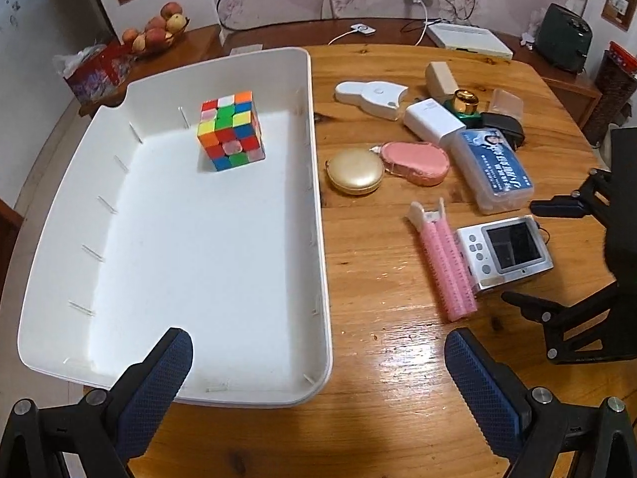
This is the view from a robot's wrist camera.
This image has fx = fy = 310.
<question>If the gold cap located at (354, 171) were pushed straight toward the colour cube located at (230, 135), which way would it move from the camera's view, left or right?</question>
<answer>Left</answer>
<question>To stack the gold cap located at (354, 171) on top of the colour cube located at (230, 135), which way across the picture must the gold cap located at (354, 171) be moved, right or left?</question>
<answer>Left</answer>
